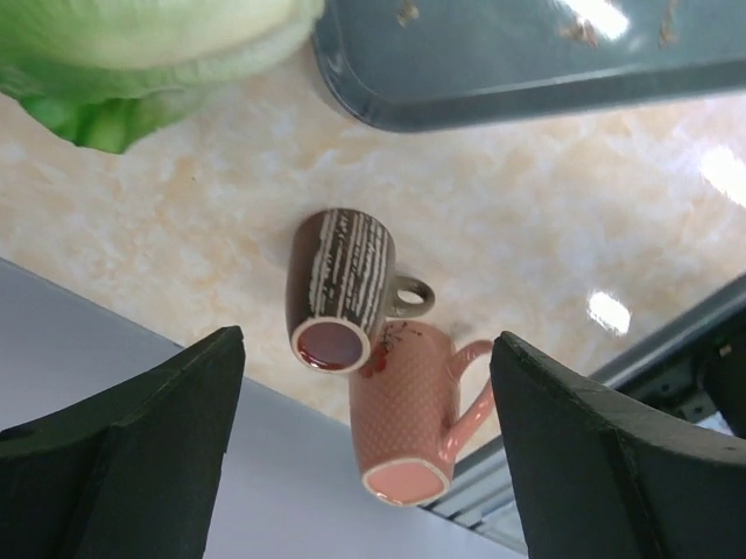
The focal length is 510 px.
the brown striped mug @ column 340, row 285 L/R of the fingertips	left
forward gap from the gripper tips along the gripper's axis to the brown striped mug @ column 340, row 285 (cm)	8
required lateral move for the pink dotted mug @ column 408, row 408	right
